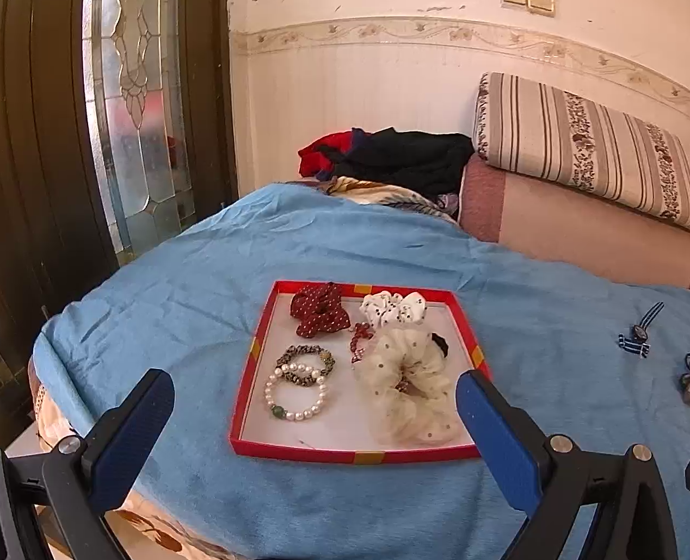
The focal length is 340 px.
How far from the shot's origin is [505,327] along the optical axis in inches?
18.22

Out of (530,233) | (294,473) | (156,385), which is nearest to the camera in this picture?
(156,385)

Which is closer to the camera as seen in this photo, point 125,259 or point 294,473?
point 294,473

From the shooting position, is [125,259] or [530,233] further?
[125,259]

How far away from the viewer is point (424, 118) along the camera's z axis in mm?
958

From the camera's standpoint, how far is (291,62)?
1019mm

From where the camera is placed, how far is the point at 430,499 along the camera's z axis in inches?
9.56

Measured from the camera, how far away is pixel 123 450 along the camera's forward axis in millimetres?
67

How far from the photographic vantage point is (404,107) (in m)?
0.966

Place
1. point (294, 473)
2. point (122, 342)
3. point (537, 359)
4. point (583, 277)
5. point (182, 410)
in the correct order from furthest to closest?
1. point (583, 277)
2. point (537, 359)
3. point (122, 342)
4. point (182, 410)
5. point (294, 473)

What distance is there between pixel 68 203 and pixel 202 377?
0.688 metres

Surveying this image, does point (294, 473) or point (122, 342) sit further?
point (122, 342)

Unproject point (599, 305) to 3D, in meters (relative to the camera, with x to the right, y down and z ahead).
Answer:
(0.503, 0.051, 0.516)

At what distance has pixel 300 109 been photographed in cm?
110.5

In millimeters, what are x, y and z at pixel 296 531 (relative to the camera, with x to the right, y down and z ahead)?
(-35, 208, 217)

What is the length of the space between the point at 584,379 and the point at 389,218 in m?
0.527

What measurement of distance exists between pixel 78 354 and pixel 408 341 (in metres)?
0.437

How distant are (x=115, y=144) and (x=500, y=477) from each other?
1.051 meters

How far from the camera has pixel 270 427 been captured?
302 millimetres

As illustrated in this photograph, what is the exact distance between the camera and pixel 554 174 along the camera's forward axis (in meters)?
0.622

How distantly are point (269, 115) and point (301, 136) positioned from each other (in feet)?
0.540

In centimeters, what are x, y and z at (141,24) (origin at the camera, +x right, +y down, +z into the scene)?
(-58.5, -76.6, 63.3)

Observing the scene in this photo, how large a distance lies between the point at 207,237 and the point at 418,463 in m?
0.585
